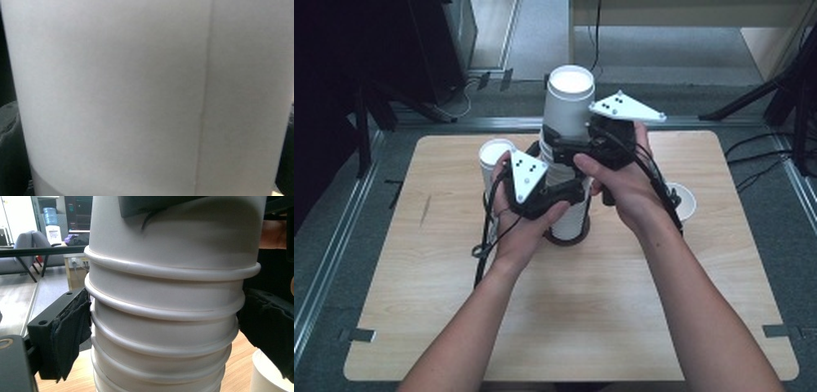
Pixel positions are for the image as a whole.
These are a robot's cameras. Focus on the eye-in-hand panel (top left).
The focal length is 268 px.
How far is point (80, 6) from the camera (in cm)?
4.4
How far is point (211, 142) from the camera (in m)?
0.052
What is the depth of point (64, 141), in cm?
5.7
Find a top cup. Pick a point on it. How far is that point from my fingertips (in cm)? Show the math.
Where the fingertips would meet: at (147, 111), depth ≈ 11.2 cm
Top cup: at (112, 84), depth ≈ 4.8 cm
Ahead = object depth − fingertip depth = 4.8 − 11.2 = -6.4 cm
Right of the fingertips ≈ -1.1 cm
Down from the fingertips ≈ -0.9 cm
Distance = √(ahead² + right² + down²) = √((-6.4)² + (-1.1)² + (-0.9)²) = 6.6 cm
